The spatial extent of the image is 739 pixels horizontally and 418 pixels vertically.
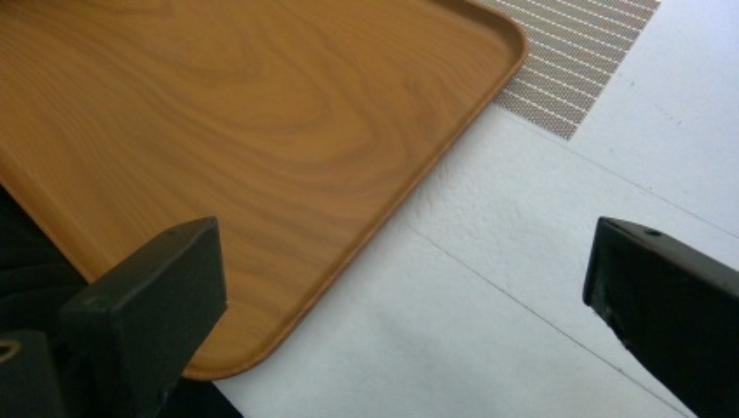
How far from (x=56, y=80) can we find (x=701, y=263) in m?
0.320

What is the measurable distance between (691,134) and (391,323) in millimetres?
196

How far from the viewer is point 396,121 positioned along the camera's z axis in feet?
0.697

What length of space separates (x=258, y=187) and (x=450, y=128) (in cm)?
10.8

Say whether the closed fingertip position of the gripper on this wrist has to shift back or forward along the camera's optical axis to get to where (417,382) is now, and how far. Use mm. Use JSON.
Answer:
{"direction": "forward", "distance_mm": 41}

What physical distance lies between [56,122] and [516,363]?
27.7 cm

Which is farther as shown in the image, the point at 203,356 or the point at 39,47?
the point at 39,47

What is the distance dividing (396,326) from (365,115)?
0.382 feet

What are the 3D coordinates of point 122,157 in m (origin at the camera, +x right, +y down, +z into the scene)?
(-0.135, -0.028, 0.207)

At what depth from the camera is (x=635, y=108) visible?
0.714ft

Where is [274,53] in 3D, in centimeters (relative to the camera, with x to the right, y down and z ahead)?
(-6.0, -10.0, 24.2)

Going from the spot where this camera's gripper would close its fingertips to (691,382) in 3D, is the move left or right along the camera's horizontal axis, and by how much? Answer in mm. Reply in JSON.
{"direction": "right", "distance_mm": 48}

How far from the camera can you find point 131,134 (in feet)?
0.702

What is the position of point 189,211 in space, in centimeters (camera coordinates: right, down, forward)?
(-9.0, 0.2, 19.0)

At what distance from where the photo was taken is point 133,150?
20.9 cm

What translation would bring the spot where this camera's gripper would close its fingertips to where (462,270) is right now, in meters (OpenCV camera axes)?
(0.034, 0.022, 0.062)

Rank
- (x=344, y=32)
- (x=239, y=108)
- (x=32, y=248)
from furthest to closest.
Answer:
1. (x=344, y=32)
2. (x=239, y=108)
3. (x=32, y=248)

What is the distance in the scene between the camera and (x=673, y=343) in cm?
7.0

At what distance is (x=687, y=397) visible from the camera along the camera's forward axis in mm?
68

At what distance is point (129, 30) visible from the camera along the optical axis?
0.844ft

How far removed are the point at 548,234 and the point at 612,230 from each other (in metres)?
0.106

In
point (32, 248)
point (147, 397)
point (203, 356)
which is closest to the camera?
point (147, 397)

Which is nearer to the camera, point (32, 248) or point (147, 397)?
point (147, 397)

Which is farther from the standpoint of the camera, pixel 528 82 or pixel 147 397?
pixel 528 82

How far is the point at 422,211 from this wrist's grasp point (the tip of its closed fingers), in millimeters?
79

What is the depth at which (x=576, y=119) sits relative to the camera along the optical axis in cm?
21.5

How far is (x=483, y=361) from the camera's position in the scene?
157 mm
